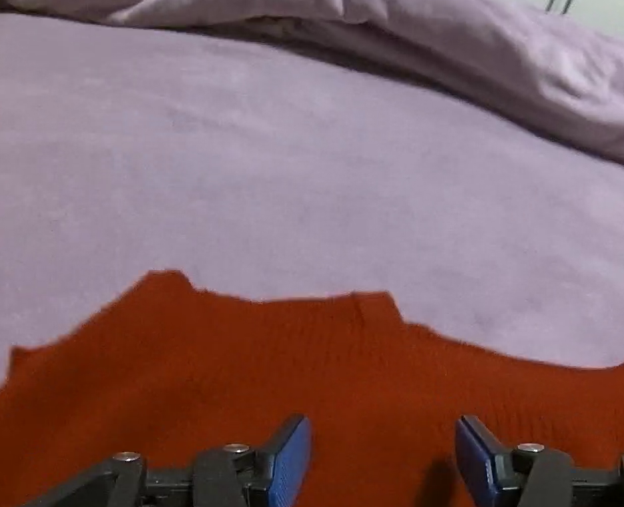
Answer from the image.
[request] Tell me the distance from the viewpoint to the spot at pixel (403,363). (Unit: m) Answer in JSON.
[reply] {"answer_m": 0.213}
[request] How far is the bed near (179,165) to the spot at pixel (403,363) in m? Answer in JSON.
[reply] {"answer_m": 0.213}
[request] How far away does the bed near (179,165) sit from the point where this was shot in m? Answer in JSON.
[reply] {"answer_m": 0.337}
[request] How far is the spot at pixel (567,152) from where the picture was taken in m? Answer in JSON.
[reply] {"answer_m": 0.575}
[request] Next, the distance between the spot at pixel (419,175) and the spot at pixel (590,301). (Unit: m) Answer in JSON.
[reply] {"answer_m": 0.171}
